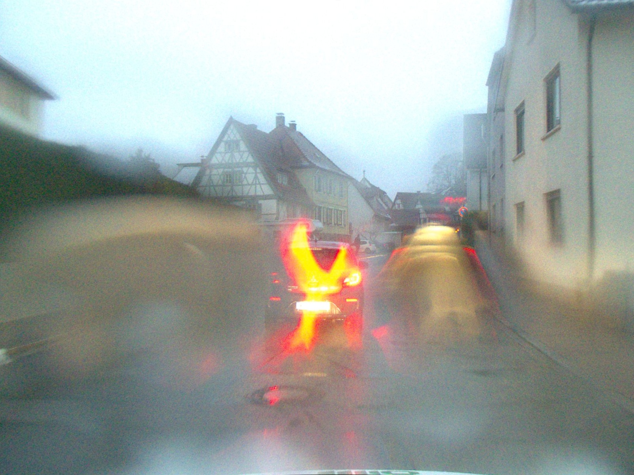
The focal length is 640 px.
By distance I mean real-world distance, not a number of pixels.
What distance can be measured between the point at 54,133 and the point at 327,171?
159ft

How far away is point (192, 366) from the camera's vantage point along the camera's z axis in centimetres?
772

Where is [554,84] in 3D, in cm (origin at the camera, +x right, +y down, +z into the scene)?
(601, -371, 1603)

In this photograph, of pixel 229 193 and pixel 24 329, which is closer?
pixel 24 329

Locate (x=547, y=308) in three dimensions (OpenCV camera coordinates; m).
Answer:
(4.85, 1.43, 13.32)

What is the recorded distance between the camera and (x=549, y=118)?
1604 centimetres

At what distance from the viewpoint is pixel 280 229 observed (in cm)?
4464

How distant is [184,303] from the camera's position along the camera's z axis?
15.1m

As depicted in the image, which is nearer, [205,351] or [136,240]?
[205,351]

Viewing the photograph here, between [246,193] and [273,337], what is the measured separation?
140 ft

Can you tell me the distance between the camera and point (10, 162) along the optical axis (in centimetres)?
1075

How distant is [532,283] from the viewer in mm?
17236

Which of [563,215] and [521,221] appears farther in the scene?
[521,221]

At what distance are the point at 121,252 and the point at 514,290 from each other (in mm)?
10229

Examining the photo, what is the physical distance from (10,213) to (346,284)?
5.86m

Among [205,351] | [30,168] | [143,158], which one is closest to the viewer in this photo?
[205,351]

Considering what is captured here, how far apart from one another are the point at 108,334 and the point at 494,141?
1066 inches

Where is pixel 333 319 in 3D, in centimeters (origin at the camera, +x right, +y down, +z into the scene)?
(24, 116, 952)

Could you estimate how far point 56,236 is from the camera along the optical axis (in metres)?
12.4

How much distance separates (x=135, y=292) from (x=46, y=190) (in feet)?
15.7

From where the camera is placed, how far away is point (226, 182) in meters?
52.3

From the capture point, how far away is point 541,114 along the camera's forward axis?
53.8ft

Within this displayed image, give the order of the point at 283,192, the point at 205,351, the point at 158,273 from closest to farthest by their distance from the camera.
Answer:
the point at 205,351, the point at 158,273, the point at 283,192
